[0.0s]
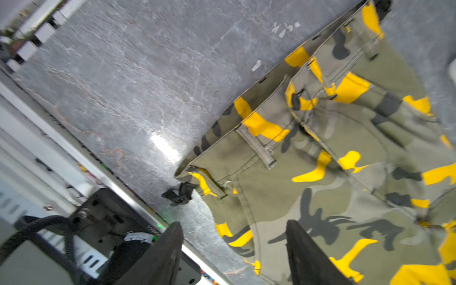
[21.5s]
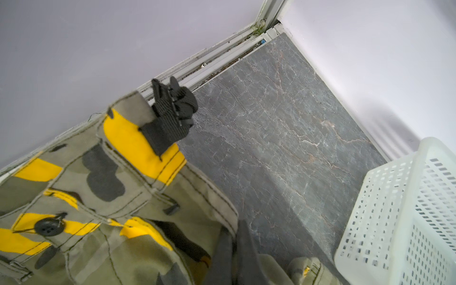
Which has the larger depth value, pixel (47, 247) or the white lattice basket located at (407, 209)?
The white lattice basket located at (407, 209).
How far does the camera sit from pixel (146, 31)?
20.9 cm.
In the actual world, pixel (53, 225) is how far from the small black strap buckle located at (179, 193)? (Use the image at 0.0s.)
13.6 cm.
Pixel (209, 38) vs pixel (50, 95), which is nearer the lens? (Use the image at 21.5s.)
Pixel (50, 95).
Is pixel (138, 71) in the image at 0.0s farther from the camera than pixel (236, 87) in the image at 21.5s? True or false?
False.
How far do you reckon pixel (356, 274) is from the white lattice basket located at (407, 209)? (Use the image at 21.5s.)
10.3 cm.
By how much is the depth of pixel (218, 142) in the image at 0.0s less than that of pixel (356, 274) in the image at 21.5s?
3.3 cm.
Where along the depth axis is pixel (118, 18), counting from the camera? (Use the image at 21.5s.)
17.4 cm.
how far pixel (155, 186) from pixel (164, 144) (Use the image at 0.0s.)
5.9 cm.
